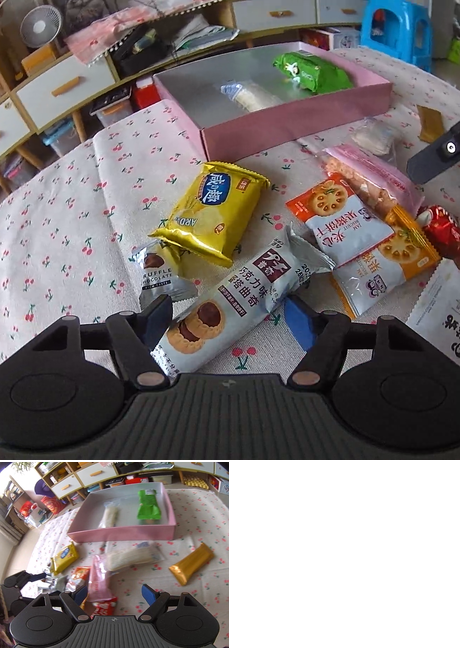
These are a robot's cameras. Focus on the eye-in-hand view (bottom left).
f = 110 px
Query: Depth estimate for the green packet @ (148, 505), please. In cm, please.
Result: 20.3 centimeters.
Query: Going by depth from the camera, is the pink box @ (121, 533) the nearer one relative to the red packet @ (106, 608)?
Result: No.
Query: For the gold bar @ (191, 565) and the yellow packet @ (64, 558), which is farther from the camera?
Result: The yellow packet.
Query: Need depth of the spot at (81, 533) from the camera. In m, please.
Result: 0.231 meters.
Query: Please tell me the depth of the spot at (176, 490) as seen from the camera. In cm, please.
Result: 25.7 centimeters.
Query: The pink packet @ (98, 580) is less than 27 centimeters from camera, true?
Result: Yes.
